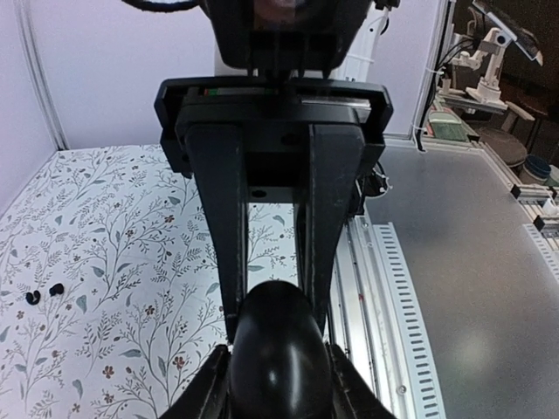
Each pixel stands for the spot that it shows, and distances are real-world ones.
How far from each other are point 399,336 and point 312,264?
318 mm

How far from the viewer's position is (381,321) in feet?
1.172

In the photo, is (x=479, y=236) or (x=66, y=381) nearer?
(x=66, y=381)

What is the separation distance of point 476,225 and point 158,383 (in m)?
0.595

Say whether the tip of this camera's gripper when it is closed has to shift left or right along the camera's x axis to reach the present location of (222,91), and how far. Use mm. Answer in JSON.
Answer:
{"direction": "left", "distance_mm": 23}

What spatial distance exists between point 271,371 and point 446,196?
613 millimetres

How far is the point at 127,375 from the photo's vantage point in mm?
292

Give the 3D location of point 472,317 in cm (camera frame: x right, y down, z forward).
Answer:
(28.9, 16.5, 35.2)

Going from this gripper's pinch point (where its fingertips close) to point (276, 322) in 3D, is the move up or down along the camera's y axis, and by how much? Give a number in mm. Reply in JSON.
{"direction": "up", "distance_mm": 20}

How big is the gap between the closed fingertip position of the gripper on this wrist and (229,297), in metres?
0.027

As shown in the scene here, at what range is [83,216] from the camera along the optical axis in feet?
1.636

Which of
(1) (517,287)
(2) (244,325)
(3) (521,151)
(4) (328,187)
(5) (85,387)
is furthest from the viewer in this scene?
(3) (521,151)

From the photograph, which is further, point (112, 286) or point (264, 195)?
point (112, 286)

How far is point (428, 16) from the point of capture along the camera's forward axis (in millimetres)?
524

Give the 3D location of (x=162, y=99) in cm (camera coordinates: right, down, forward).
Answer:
(-4.7, -4.3, 11.1)

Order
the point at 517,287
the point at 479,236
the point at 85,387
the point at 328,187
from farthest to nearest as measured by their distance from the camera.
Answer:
the point at 479,236 > the point at 517,287 > the point at 85,387 > the point at 328,187

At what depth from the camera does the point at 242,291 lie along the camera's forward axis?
10.0 centimetres

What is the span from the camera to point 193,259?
43.5 centimetres

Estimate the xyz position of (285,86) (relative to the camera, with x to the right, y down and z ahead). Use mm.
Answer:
(3, -49, 117)

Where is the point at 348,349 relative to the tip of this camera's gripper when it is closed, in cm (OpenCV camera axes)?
(8.9, 12.7, 23.9)

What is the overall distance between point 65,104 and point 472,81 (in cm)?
154.2

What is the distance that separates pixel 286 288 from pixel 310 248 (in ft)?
0.058

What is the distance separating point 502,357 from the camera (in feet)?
0.977

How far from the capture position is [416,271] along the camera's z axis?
1.377ft

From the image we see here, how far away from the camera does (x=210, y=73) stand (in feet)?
2.084

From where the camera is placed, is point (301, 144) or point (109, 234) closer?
point (301, 144)

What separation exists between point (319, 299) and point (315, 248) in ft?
0.060
